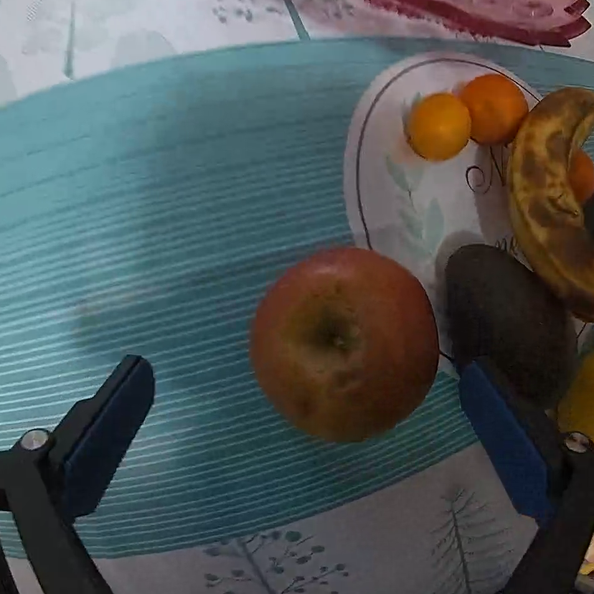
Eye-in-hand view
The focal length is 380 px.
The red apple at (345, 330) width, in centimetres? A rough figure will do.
6 cm.
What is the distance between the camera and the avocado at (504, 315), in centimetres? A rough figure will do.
13 cm.
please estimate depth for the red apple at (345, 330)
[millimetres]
108 mm.
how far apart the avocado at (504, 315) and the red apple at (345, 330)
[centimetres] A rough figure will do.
7 cm.
